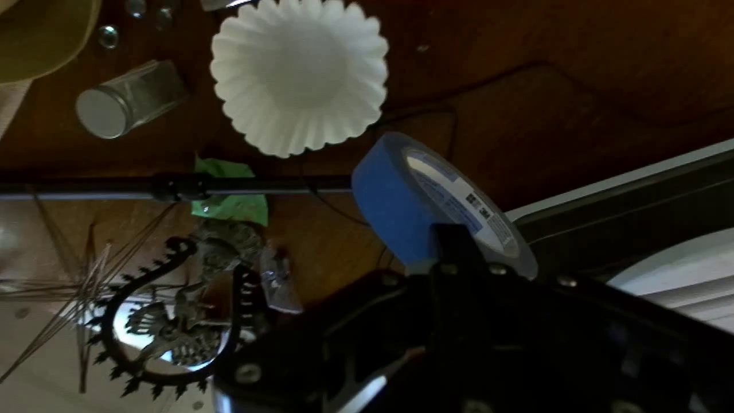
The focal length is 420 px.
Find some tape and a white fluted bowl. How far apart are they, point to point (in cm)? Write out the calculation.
Tape: pixel (387, 197), depth ≈ 18.1 cm
White fluted bowl: pixel (304, 63), depth ≈ 41.6 cm
Difference in the image plane ≈ 15.6 cm
Depth difference = 41.6 - 18.1 = 23.5 cm
Distance = √(difference in the image plane² + depth difference²) = √(15.6² + 23.5²) = 28.2 cm
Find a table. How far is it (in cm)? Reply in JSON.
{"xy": [573, 34], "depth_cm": 38.7}
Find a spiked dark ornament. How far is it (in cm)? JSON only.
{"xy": [167, 338], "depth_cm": 39.3}
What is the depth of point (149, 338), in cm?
39.5
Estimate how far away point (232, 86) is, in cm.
38.8
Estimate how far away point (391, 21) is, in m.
0.396
